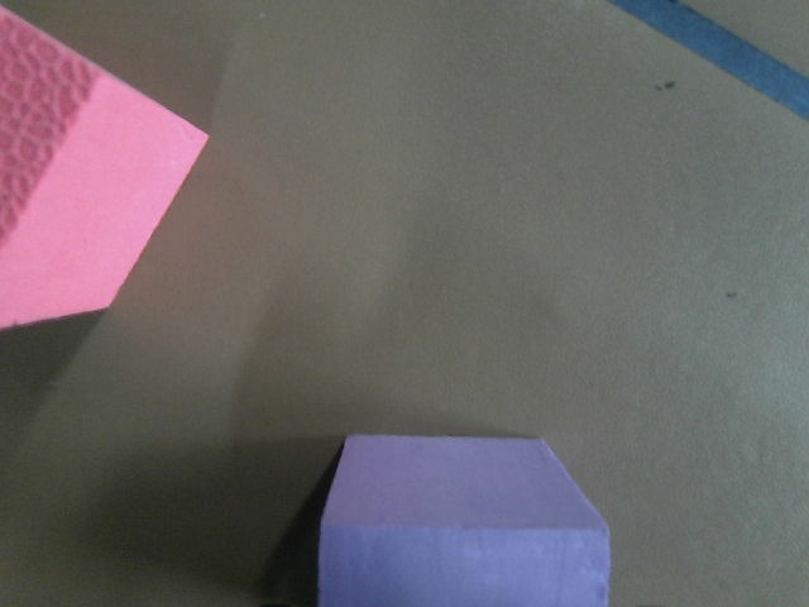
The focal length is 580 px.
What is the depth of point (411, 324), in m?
0.177
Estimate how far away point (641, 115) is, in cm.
17.1
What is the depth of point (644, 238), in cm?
17.4
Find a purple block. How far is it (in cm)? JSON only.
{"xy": [439, 521], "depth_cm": 12.2}
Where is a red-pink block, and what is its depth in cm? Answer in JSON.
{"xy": [96, 158], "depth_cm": 12.5}
